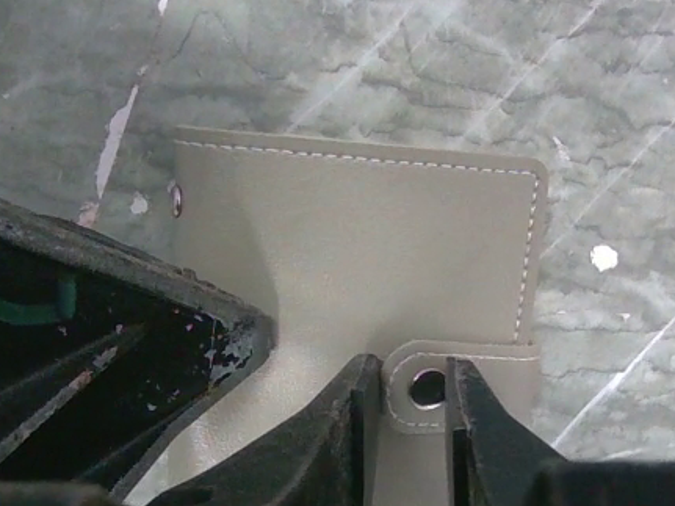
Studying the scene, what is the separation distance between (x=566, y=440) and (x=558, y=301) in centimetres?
3.9

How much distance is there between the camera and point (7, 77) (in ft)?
0.506

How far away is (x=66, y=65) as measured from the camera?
0.154 metres

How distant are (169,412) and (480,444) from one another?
62mm

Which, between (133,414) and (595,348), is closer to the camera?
(133,414)

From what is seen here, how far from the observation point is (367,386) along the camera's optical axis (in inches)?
5.58

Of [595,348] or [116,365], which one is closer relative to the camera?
[116,365]

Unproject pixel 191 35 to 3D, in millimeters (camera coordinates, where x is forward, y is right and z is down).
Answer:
(154, -30, -46)

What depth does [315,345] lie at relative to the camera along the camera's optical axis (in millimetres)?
160

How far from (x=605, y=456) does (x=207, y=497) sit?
13.4 centimetres

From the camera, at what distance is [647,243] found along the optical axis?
16.6cm

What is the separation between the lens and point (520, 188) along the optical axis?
160mm

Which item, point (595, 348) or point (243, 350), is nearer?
point (243, 350)

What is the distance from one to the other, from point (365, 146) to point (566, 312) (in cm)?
6.7

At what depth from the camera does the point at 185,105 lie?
0.513 ft

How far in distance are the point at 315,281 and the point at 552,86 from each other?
0.072m

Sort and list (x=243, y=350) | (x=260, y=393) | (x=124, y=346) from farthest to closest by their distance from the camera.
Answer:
(x=260, y=393) > (x=243, y=350) > (x=124, y=346)

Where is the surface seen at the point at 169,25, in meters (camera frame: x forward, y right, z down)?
(0.154, -0.035, -0.048)

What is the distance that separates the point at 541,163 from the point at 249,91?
70 mm

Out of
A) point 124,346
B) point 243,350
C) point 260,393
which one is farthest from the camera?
point 260,393

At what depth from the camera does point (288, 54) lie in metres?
0.155

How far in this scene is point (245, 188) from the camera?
0.498 ft

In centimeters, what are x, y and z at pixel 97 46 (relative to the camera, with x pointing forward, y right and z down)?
(15.4, -4.9, -4.3)
